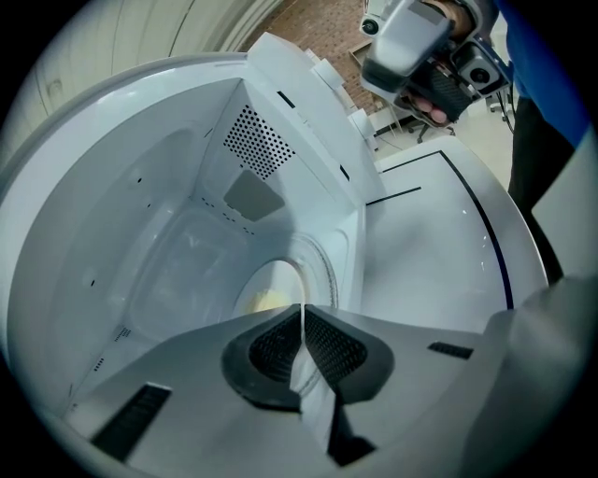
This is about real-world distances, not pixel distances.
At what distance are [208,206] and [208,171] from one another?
0.337 feet

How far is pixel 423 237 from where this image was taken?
0.131 meters

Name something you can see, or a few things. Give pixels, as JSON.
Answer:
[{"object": "white plate", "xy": [273, 281]}]

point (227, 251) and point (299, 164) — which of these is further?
point (227, 251)

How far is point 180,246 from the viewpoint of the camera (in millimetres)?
220

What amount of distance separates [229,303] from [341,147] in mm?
326

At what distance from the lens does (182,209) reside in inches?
8.70

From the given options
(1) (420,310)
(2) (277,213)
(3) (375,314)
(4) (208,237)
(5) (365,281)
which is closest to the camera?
(1) (420,310)

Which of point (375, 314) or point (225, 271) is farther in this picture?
point (225, 271)

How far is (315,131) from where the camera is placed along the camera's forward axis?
122 millimetres

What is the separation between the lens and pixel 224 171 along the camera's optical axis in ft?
0.536

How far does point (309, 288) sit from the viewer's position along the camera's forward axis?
0.141m

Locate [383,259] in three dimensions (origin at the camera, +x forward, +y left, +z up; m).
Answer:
(0.153, -0.101, -0.026)

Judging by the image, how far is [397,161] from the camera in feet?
0.705

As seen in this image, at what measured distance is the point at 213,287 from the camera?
0.821 feet

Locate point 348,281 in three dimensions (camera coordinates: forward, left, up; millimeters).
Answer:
(123, -45, -40)

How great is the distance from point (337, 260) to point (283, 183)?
0.354 feet
